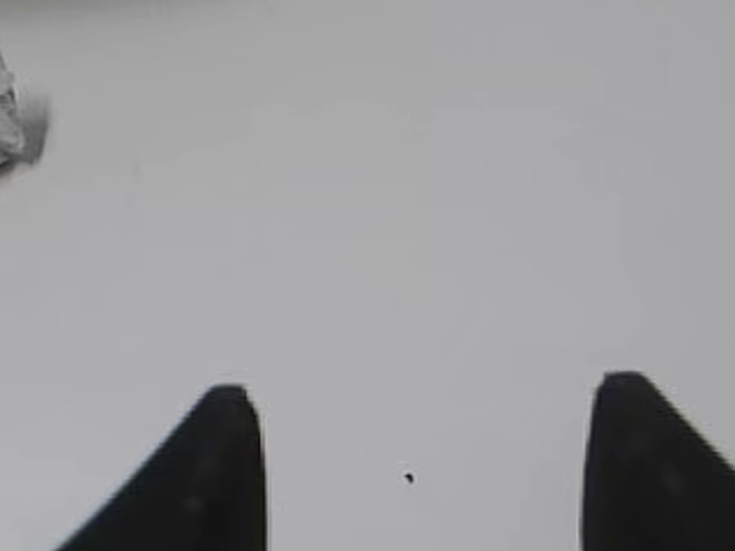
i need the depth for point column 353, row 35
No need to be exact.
Approx. 47 cm
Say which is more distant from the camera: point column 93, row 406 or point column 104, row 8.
Point column 104, row 8
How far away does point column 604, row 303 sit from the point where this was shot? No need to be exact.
Approx. 39 cm
